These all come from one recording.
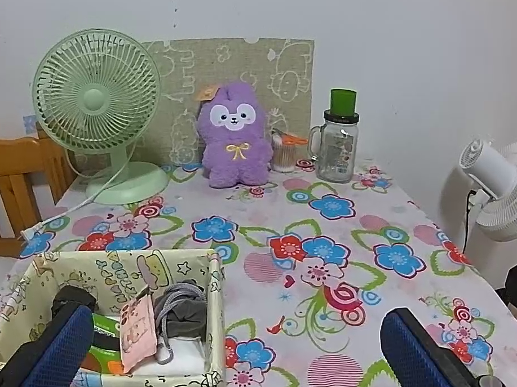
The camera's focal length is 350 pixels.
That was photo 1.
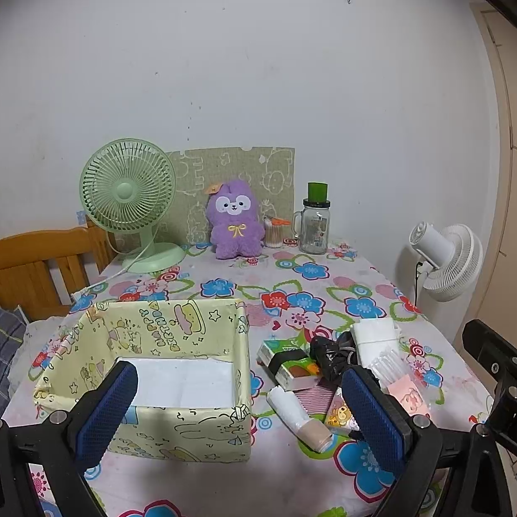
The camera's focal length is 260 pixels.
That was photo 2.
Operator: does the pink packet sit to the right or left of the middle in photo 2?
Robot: right
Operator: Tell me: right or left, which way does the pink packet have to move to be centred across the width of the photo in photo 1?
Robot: right
